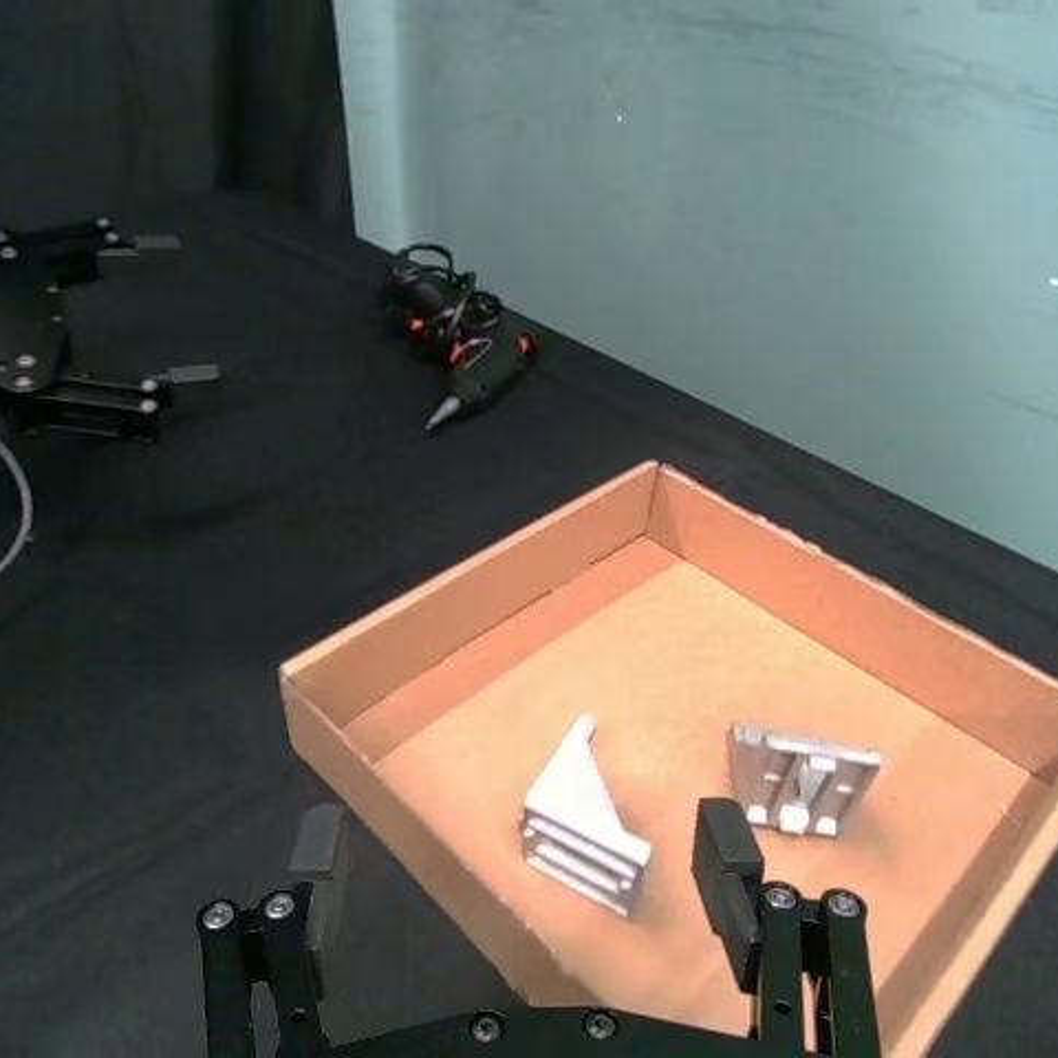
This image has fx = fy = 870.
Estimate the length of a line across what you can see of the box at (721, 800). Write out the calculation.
Physical size ~ 20.3 cm
Edges: (384, 609), (988, 952)
Apparent size = sqrt((988 - 384)**2 + (952 - 609)**2) = 695 px
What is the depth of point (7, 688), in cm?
32.7
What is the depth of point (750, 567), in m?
0.374
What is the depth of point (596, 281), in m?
0.903
